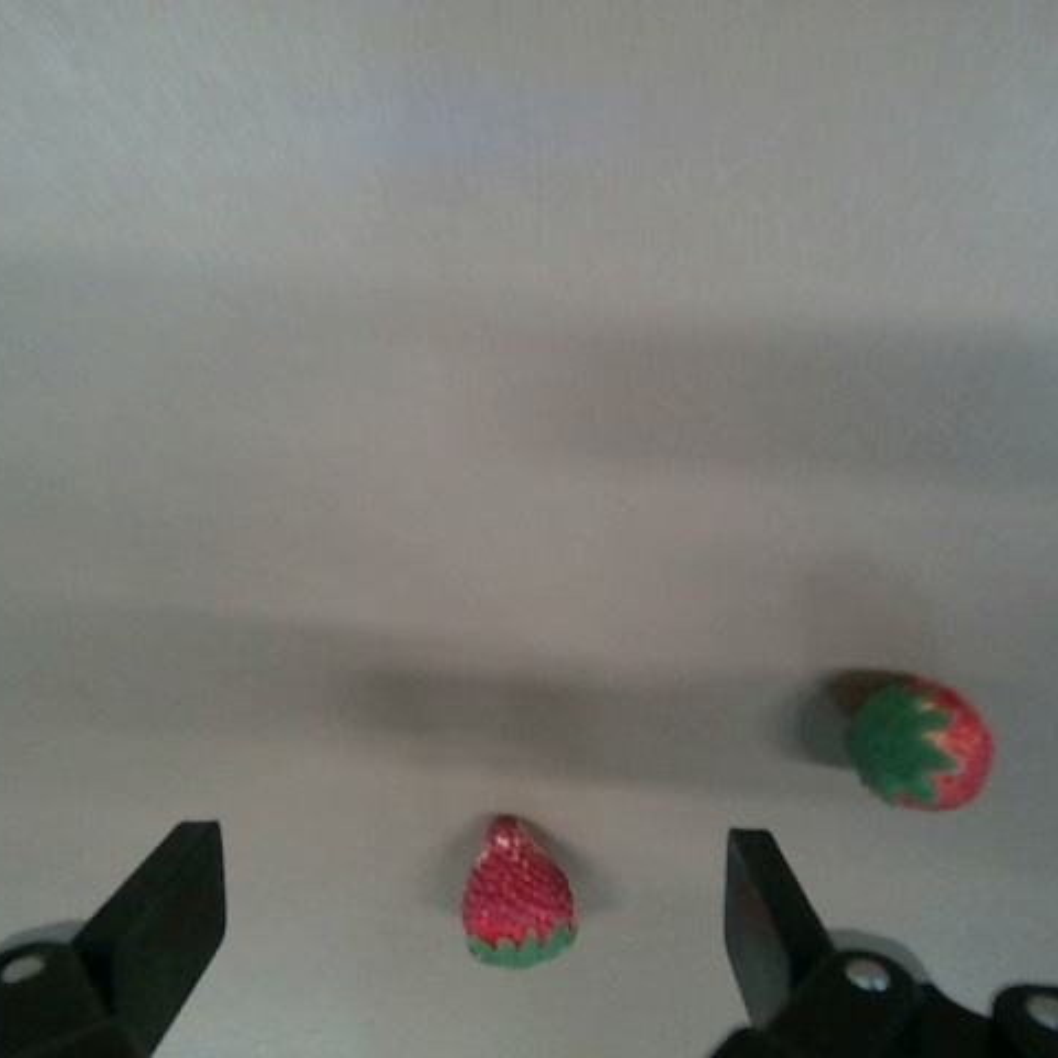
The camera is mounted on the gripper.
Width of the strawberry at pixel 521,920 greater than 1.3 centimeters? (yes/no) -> Yes
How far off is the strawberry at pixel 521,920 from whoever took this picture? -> 21.9 centimeters
